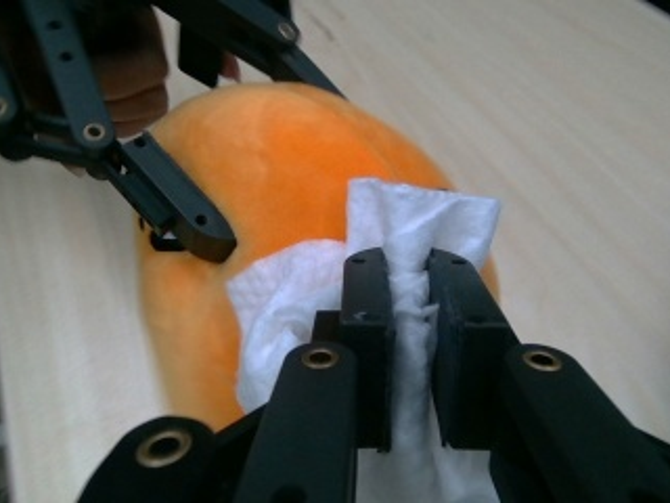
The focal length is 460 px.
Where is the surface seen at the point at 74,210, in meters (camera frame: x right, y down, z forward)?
(-0.144, -0.023, 0.259)

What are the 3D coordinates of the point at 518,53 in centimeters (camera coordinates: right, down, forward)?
(15.7, -16.9, 37.9)

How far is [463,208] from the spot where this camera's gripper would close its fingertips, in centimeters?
2.6

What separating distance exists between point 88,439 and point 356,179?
161 millimetres

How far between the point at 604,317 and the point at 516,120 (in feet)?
0.53

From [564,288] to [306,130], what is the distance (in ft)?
0.61

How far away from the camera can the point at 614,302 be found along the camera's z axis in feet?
0.77

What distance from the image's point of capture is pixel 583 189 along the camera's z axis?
11.20 inches

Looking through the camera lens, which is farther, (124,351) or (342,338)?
(124,351)

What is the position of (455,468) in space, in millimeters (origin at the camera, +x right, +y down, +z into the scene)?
(22, 40, 83)

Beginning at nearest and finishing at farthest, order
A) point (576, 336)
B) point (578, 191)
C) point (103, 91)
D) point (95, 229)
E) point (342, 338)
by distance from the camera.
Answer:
point (342, 338) < point (103, 91) < point (576, 336) < point (95, 229) < point (578, 191)

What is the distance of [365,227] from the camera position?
10.8 centimetres

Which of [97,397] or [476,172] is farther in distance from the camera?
[476,172]

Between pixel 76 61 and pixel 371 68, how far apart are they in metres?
0.26

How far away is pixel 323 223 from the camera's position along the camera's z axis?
0.11 meters

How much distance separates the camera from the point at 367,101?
1.084 ft

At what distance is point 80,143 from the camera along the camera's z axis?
125 millimetres

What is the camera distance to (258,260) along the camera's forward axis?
107mm

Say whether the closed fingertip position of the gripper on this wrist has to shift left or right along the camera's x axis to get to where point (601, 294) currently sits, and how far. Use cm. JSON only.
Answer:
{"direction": "right", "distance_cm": 13.0}

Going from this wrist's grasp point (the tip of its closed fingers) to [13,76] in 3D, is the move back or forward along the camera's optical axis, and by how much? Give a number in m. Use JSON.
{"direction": "forward", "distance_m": 0.024}

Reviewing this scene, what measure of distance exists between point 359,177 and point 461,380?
0.06m

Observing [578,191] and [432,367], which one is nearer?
[432,367]

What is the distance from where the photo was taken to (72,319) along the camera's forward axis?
0.22m

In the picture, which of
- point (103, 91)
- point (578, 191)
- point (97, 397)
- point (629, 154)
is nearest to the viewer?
point (103, 91)

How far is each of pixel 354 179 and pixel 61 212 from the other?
0.21 metres

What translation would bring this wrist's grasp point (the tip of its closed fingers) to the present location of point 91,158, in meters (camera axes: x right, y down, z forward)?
(-0.082, -0.032, 0.017)

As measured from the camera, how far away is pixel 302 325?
0.303 ft
